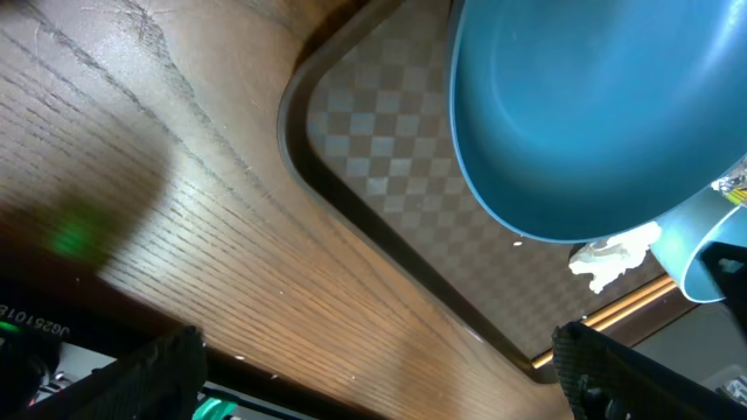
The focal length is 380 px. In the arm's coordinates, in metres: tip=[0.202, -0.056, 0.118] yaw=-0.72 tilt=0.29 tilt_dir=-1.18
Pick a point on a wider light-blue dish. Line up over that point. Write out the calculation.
Wider light-blue dish: at (598, 85)
Going straight down, the gripper lands at: (311, 143)
Gap right in the picture ≈ 0.165 m
Gap up in the picture ≈ 0.023 m
Picture right, in the arm's axes = (cos(yaw), sin(yaw)) = (cos(-0.72), sin(-0.72)) = (0.752, -0.659)
Picture up, in the arm's axes = (-sin(yaw), cos(yaw)) = (0.659, 0.752)
Move = gap right × picture right + gap up × picture up = 0.165 × (0.752, -0.659) + 0.023 × (0.659, 0.752) = (0.139, -0.091) m
Goal = tip + move = (0.202, -0.056) + (0.139, -0.091) = (0.341, -0.147) m
Distance to move = √(0.139² + (-0.091)²) = 0.166 m
Lined up already (within 0.02 m)? 0.166 ≥ 0.02, so no
